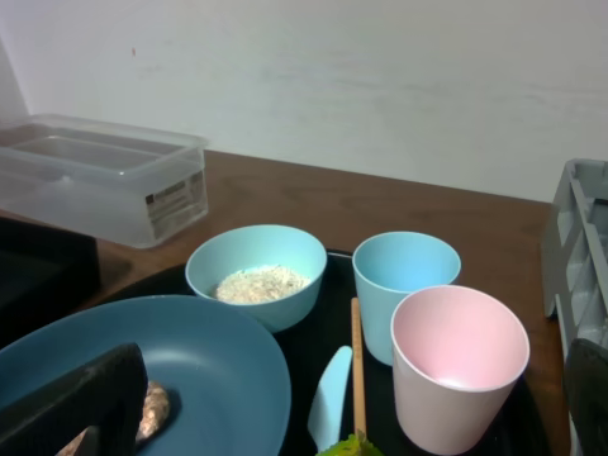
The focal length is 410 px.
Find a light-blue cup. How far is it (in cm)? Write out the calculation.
Pixel: (404, 261)
Endpoints: (362, 321), (426, 236)
Size in the image = sqrt((426 - 362)^2 + (321 - 236)^2) = 106 px
Real size: about 8.1 cm
Distance from the camera = focal length * real size / size in the image = 410 * 8.1 / 106 = 31.3 cm
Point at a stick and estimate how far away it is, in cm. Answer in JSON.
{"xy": [360, 413], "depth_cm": 27.0}
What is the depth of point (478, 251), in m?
0.466
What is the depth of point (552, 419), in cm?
27.8
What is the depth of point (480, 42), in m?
0.520
